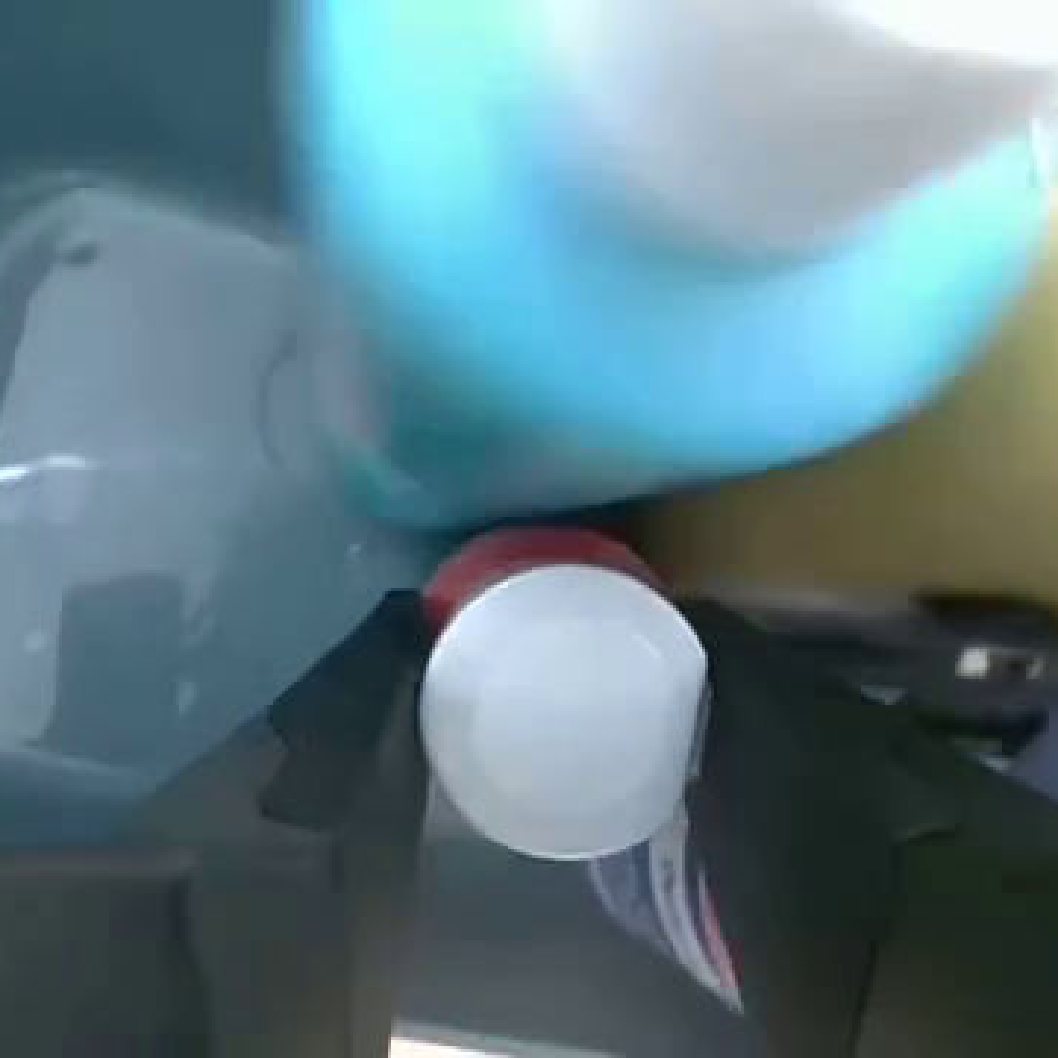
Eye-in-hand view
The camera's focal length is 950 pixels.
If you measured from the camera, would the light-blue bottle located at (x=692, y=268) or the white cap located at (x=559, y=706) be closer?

The light-blue bottle is closer to the camera.

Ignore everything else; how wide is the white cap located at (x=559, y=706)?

2.6 cm wide.

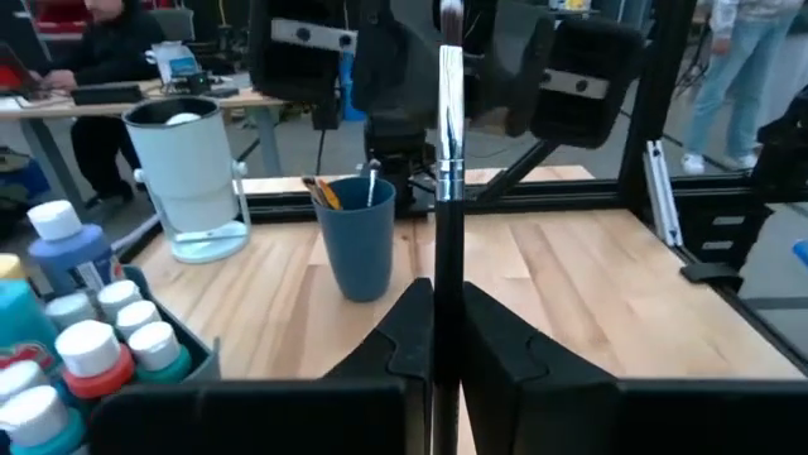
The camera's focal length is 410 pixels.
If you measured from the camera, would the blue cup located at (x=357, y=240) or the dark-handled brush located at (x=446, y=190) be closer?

The dark-handled brush is closer to the camera.

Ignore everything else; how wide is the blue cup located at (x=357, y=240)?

7.4 cm wide.

